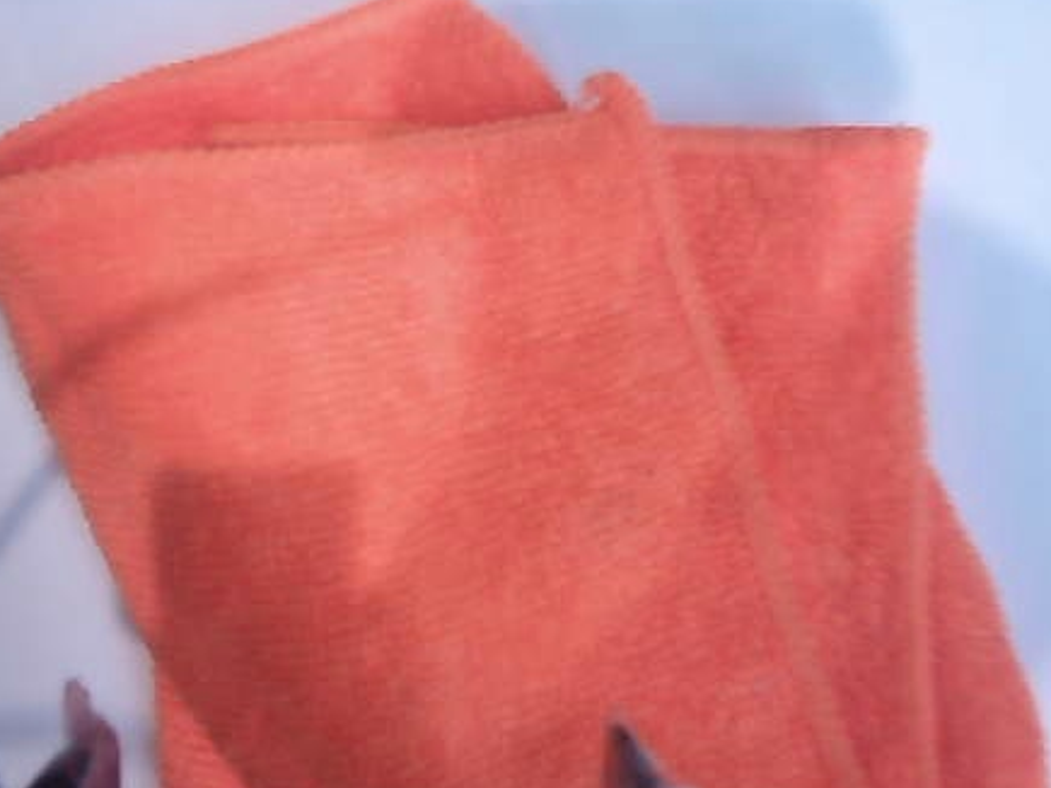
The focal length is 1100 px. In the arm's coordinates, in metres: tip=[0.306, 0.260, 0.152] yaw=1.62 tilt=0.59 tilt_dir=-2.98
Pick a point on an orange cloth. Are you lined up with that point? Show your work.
Orange cloth: at (467, 458)
Going straight down, the gripper lands at: (443, 570)
Offset right in the image ~ 0.003 m
Offset up in the image ~ 0.017 m
Image right, in the arm's axes = (cos(yaw), sin(yaw)) = (cos(1.62), sin(1.62)) = (-0.049, 0.999)
Image up, in the arm's axes = (-sin(yaw), cos(yaw)) = (-0.999, -0.049)
Move = offset right * image right + offset up * image up = 0.003 * (-0.049, 0.999) + 0.017 * (-0.999, -0.049) = (-0.017, 0.002) m
Target = tip + move = (0.306, 0.260) + (-0.017, 0.002) = (0.289, 0.262) m
Distance to move = sqrt((-0.017)**2 + 0.002**2) = 0.017 m
Lined up (within 0.02 m)? 0.017 < 0.02, so yes
